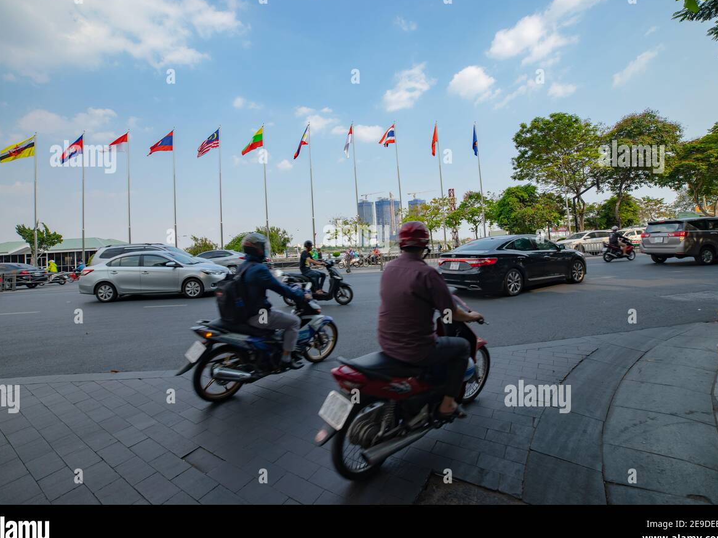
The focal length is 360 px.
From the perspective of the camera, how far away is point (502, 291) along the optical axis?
9.29 meters

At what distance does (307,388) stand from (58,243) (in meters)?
60.7

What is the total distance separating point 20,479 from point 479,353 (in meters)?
3.92

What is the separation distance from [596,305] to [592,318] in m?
1.33

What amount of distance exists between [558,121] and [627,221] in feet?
81.3

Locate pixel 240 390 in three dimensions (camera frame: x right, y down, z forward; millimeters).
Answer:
(-1371, 1403, 4144)

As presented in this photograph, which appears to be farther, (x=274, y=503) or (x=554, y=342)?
(x=554, y=342)

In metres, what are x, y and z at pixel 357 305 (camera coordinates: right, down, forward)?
(-0.03, 0.94, 9.39)

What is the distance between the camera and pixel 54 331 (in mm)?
7188

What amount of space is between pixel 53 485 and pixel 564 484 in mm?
3510

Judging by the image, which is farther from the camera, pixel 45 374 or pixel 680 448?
pixel 45 374

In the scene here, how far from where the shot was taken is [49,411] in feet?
11.9

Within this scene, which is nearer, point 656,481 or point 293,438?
point 656,481

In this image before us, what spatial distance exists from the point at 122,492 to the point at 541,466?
2917 mm

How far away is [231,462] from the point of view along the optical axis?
8.93 feet

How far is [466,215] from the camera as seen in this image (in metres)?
47.4

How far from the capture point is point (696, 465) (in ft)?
8.14

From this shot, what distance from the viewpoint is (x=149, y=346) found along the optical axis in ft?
19.4

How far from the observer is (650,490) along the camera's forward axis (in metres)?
2.30

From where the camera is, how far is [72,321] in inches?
321

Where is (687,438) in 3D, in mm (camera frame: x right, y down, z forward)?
(2524, 1298, 2791)
